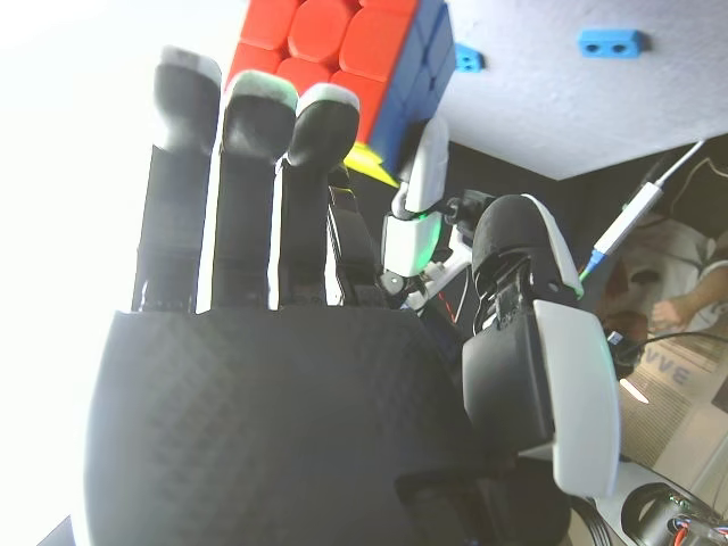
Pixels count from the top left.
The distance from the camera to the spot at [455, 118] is 27.7 inches.
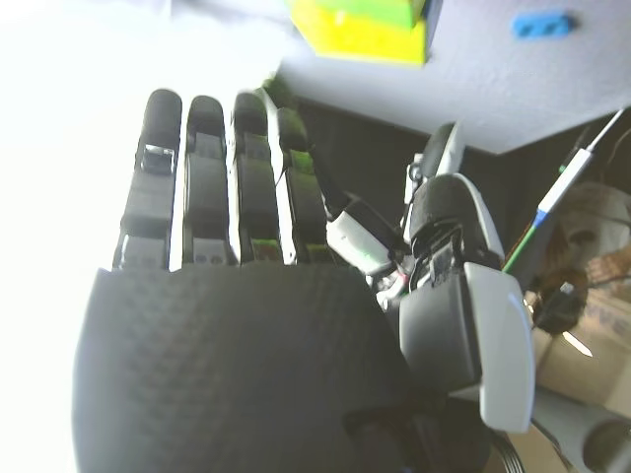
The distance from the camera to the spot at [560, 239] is 76.9 inches.
